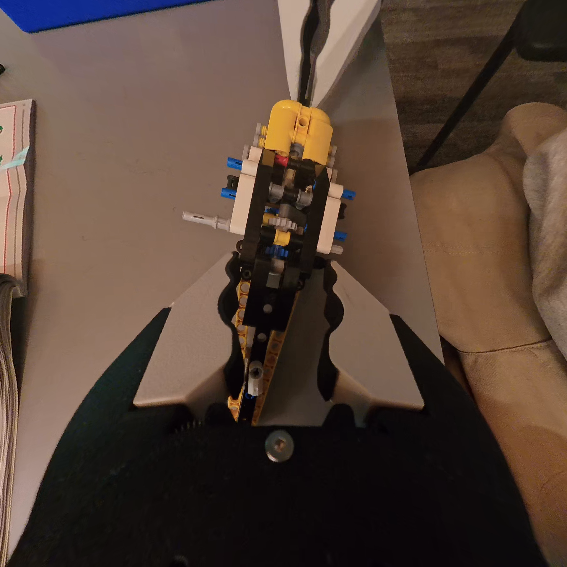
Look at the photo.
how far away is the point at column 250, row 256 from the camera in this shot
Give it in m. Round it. 0.13 meters or so.
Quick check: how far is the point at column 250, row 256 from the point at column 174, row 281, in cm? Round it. 9 centimeters or so.
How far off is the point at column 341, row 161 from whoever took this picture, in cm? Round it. 20 centimeters from the camera.
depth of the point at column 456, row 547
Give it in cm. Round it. Depth: 4 centimeters.
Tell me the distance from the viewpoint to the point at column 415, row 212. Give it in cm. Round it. Close to 19 centimeters.
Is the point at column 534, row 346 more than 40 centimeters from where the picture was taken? no
